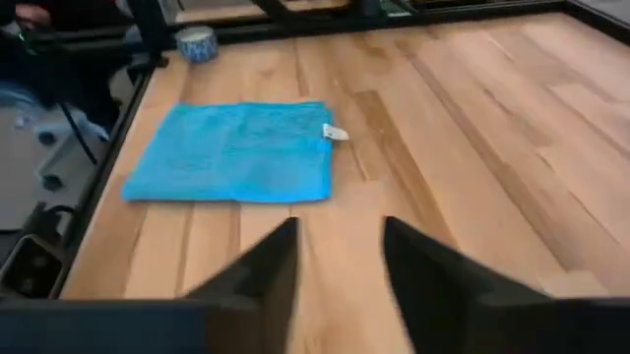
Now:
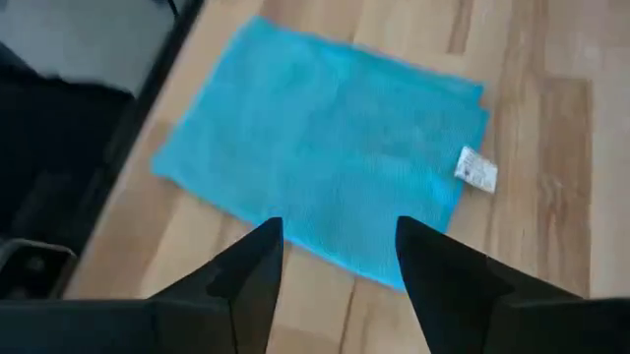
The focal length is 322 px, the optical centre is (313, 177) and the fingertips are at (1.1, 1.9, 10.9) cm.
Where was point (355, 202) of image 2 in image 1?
[272, 167]
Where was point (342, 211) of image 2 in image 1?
[266, 174]
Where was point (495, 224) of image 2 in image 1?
[357, 154]
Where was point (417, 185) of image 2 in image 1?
[305, 147]
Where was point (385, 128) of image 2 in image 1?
[275, 130]
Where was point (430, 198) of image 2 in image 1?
[316, 150]
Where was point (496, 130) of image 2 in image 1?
[339, 118]
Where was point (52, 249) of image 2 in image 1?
[49, 253]
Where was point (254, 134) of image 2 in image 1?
[194, 155]
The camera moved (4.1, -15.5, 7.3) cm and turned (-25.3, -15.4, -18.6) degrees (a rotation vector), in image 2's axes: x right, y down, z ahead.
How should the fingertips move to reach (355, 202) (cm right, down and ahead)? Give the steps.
Same point in image 1: (272, 167)
Lens distortion: small
Without the rotation = (272, 167) rotated by (25.3, 15.4, 18.6) degrees = (391, 14)
Parallax in y = 14 - 202 = -188 px
Pixels from centre = 14 - 177 = -163 px
Depth = (focal length · move down - pixels from centre · move ahead) / parallax = (322 · (-15.5) - (-163) · 7.3) / (-188) = (-4991 - (-1189.9)) / (-188) = -3801.1 / (-188) = 20.2 cm
Right of the camera = (x - centre x) · depth / focal length = (355 - 313) · 20.2 / 322 = 2.6 cm
Down from the camera = (y - centre y) · depth / focal length = (202 - 177) · 20.2 / 322 = 1.6 cm
Offset = (right, down, depth) - fingertips = (2.6, 1.6, 20.2) - (1.1, 1.9, 10.9) = (1.5, -0.3, 9.3) cm
Between the fingers? no
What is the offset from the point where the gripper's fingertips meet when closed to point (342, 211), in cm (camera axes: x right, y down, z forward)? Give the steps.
Same point in image 1: (266, 174)
Lens distortion: small
Without the rotation = (266, 174) rotated by (25.3, 15.4, 18.6) degrees = (382, 21)
Parallax in y = 21 - 211 = -190 px
Pixels from centre = 21 - 177 = -156 px
Depth = (focal length · move down - pixels from centre · move ahead) / parallax = (322 · (-15.5) - (-156) · 7.3) / (-190) = (-4991 - (-1138.8)) / (-190) = -3852.2 / (-190) = 20.3 cm
Right of the camera = (x - centre x) · depth / focal length = (342 - 313) · 20.3 / 322 = 1.8 cm
Down from the camera = (y - centre y) · depth / focal length = (211 - 177) · 20.3 / 322 = 2.1 cm
Offset = (right, down, depth) - fingertips = (1.8, 2.1, 20.3) - (1.1, 1.9, 10.9) = (0.7, 0.2, 9.4) cm
Between the fingers? no
